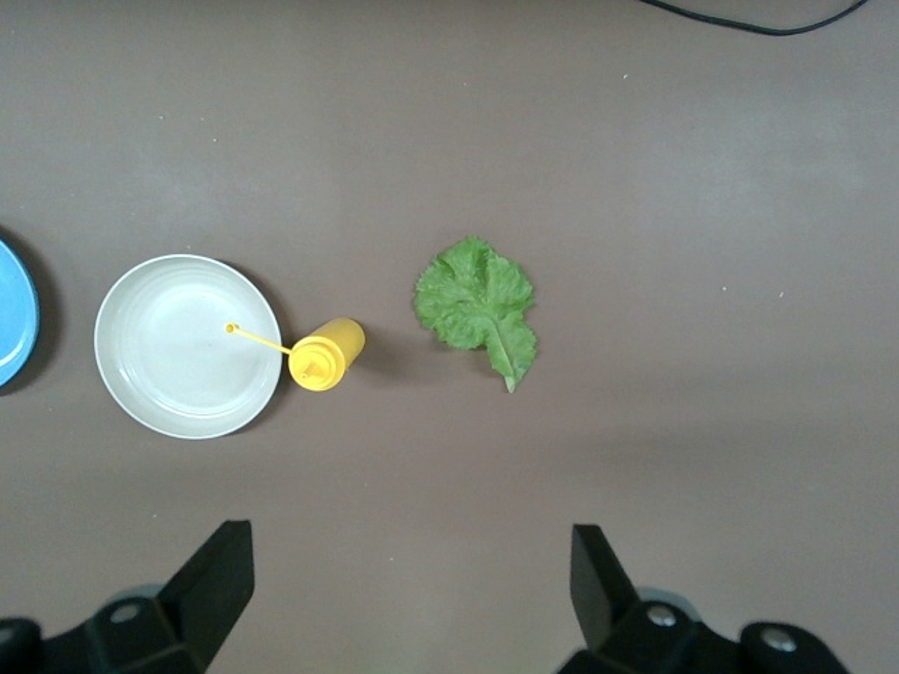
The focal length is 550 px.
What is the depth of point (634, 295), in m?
0.590
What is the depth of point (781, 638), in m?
0.094
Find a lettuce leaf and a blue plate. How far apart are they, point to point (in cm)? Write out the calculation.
Lettuce leaf: at (472, 294), depth ≈ 57.3 cm
Blue plate: at (17, 288), depth ≈ 56.8 cm
Offset in the image plane ≈ 48.1 cm
Depth offset = 57.3 - 56.8 = 0.5 cm
Total distance = √(offset in the image plane² + depth offset²) = √(48.1² + 0.5²) = 48.1 cm
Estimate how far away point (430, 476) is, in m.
0.618
